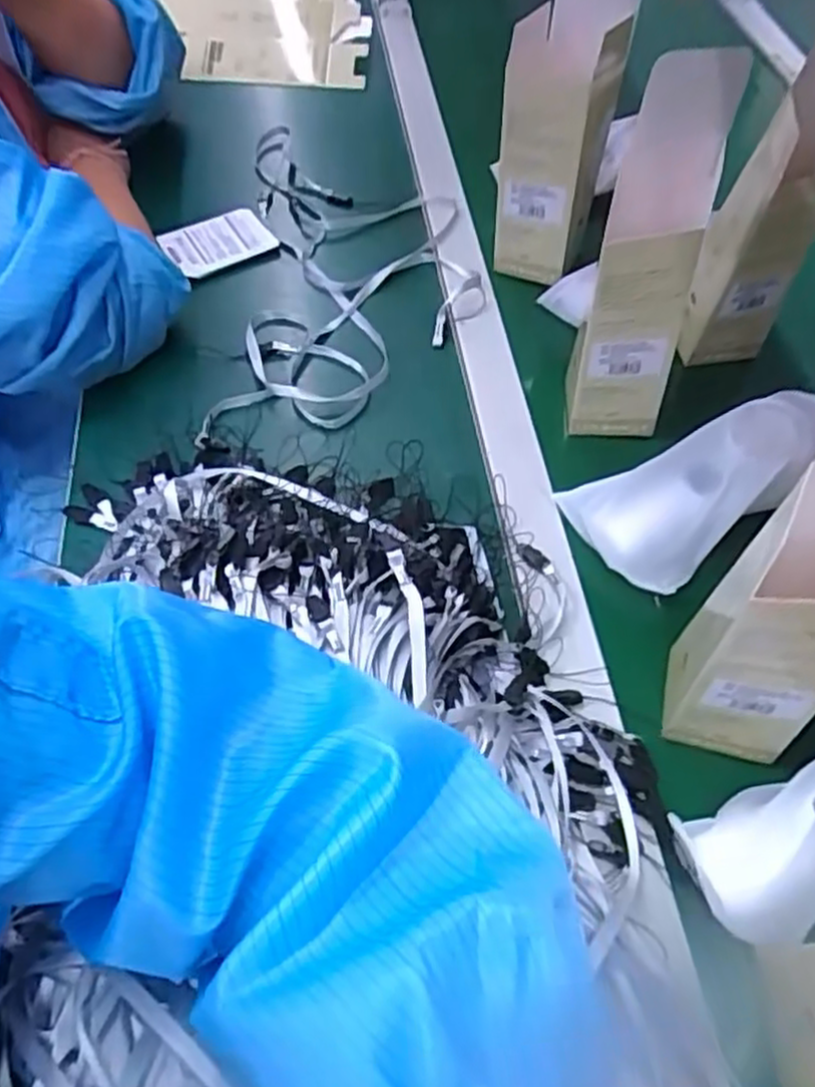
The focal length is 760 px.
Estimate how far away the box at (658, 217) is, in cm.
48.8
